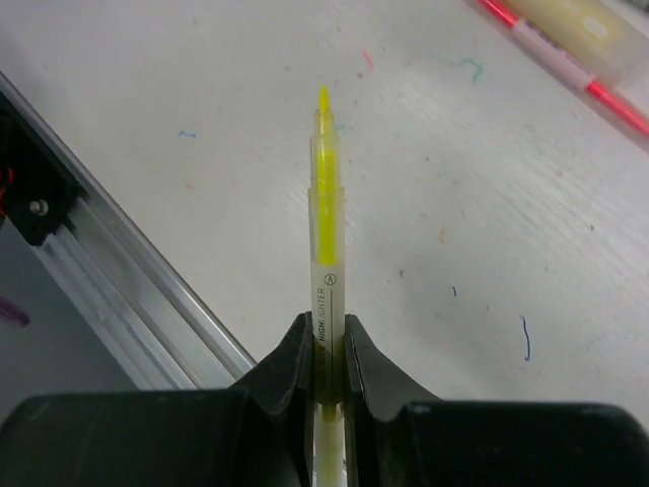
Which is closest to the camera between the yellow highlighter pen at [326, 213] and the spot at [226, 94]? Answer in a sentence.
That's the yellow highlighter pen at [326, 213].
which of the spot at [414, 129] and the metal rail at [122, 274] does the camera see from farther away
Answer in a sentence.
The metal rail at [122, 274] is the more distant one.
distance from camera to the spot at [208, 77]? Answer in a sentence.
The camera is 28.3 cm from the spot at [208, 77].
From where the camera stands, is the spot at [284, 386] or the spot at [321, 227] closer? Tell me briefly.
Going with the spot at [284, 386].
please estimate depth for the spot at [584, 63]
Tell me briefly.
Roughly 19.5 cm.
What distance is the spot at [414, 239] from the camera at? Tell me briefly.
Maybe 23.5 cm.
